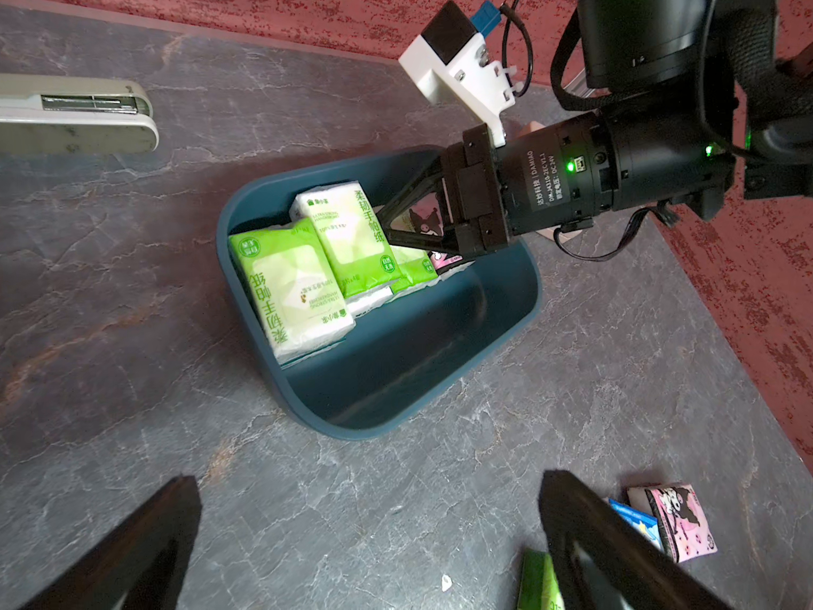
Operator: To center the gripper on the green light at 570,165, go left or right?
Robot: Easy: right.
Operator: What depth does the camera see the green light at 570,165 at (centimeters)?
Robot: The camera is 20.0cm from the green light at 570,165.
